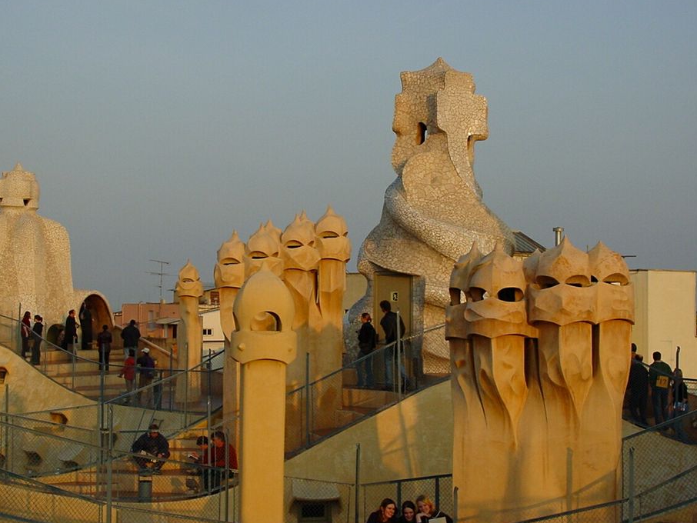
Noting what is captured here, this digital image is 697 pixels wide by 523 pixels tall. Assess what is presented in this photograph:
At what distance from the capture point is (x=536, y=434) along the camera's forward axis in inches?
494

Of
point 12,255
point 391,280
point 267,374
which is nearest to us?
point 267,374

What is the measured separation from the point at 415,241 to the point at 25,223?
11.7 m

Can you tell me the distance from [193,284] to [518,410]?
11.7 metres

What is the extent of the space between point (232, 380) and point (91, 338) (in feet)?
37.9

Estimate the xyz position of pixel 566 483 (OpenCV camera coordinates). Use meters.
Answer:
(2.31, 2.35, 12.43)

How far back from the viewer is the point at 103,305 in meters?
29.7

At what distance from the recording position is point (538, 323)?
492 inches

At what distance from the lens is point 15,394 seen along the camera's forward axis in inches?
882

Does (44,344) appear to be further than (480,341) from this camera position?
Yes

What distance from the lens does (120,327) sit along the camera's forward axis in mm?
30742

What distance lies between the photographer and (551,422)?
12566mm

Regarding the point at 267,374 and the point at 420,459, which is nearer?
the point at 267,374

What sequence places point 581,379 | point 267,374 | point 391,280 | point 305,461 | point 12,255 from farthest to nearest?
point 12,255 > point 391,280 > point 305,461 > point 581,379 > point 267,374

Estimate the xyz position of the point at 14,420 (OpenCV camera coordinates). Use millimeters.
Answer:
(-5511, 2619, 19209)

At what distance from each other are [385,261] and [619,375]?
8.34 meters

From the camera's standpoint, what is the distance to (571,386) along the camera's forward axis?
12346 mm

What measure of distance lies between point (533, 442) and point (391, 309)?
8153 millimetres

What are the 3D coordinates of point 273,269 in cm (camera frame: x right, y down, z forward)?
(-109, 12, 1700)

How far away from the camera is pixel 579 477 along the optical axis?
12404mm

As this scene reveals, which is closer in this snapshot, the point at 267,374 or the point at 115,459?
the point at 267,374

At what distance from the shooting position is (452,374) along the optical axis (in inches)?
515

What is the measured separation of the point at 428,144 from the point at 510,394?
9.69m
